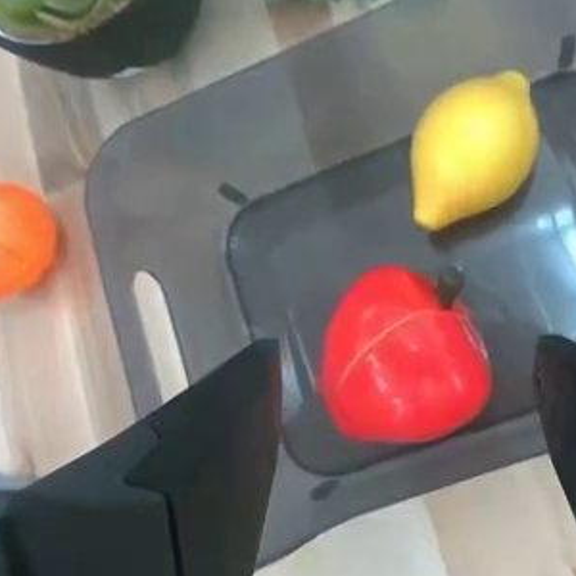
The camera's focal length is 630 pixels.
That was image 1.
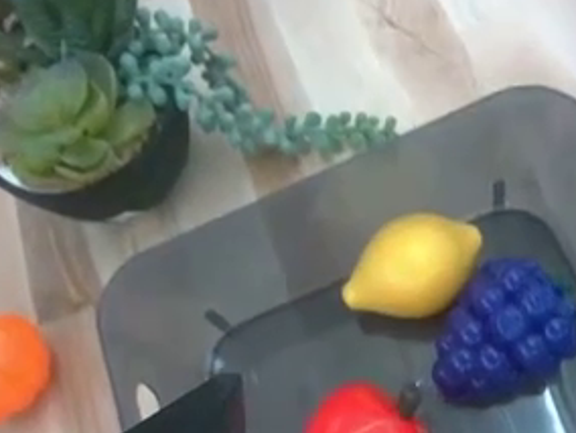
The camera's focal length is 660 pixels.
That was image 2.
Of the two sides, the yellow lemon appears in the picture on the right.
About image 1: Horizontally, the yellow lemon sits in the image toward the right.
